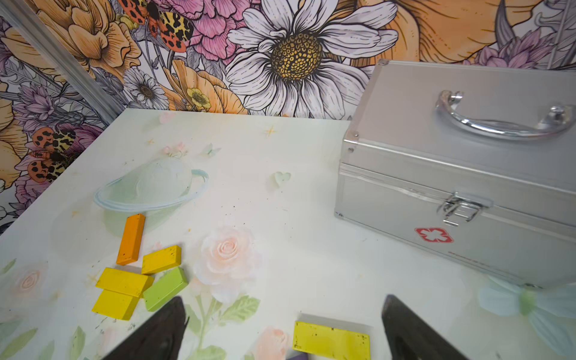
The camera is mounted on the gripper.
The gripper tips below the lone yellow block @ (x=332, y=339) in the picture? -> no
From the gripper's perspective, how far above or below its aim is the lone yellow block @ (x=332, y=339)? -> down: 170mm
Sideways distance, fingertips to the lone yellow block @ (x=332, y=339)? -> right: 58mm
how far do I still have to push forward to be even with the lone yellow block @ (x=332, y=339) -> 76mm
